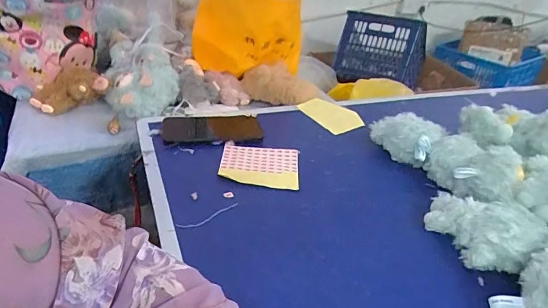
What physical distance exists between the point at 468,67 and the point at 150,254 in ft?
6.80

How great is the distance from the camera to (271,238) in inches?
18.59

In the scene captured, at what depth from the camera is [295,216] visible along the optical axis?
50.7 cm

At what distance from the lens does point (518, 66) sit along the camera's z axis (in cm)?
208.8

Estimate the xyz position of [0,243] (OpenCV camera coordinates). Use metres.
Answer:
(-0.174, 0.057, 0.239)

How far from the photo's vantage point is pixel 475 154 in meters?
0.56

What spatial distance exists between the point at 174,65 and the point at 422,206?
1.741 ft

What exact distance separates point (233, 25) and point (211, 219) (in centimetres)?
42.0

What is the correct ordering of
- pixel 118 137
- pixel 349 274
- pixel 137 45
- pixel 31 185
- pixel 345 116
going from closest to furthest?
pixel 31 185, pixel 349 274, pixel 118 137, pixel 345 116, pixel 137 45

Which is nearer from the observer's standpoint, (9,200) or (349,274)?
(9,200)

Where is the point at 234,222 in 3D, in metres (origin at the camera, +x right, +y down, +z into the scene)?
(-0.050, 0.089, 0.486)

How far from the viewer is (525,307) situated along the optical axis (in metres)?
0.39

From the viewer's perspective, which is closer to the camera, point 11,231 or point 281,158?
point 11,231

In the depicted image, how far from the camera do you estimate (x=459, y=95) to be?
93.8 cm

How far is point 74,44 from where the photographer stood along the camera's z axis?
2.340ft

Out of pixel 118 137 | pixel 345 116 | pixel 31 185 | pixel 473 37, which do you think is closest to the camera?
pixel 31 185

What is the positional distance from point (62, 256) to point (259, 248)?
0.23 meters

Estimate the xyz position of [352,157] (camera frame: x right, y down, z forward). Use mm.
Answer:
(133, 6, 635)

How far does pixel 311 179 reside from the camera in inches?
22.94

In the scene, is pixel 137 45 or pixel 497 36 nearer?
pixel 137 45

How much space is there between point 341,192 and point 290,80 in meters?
0.31

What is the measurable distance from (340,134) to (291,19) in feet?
0.76

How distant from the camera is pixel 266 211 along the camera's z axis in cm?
50.9
